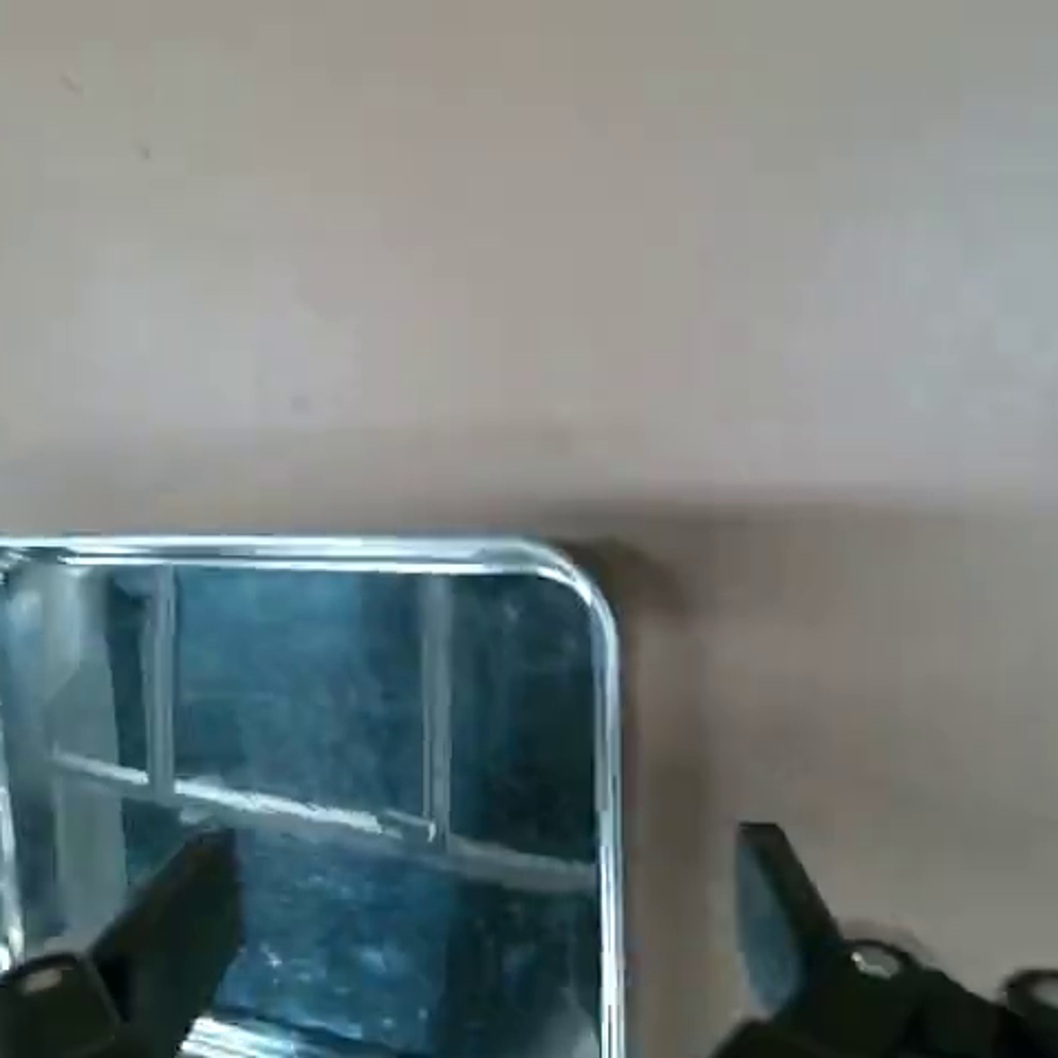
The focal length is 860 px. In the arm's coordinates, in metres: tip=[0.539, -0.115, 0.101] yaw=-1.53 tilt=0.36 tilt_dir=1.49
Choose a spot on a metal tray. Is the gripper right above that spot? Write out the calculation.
Metal tray: pixel (393, 710)
Going straight down, the gripper lands at: (625, 702)
Error right in the image: about -0.075 m
Error up in the image: about -0.009 m
Image right, in the arm's axes = (cos(yaw), sin(yaw)) = (cos(-1.53), sin(-1.53)) = (0.041, -0.999)
Image up, in the arm's axes = (-sin(yaw), cos(yaw)) = (0.999, 0.041)
Move = error right * image right + error up * image up = -0.075 * (0.041, -0.999) + (-0.009) * (0.999, 0.041) = (-0.012, 0.075) m
Goal = tip + move = (0.539, -0.115) + (-0.012, 0.075) = (0.527, -0.040) m
Length of the move = sqrt((-0.012)^2 + 0.075^2) = 0.076 m
Lined up (within 0.02 m)? 0.076 >= 0.02, so no
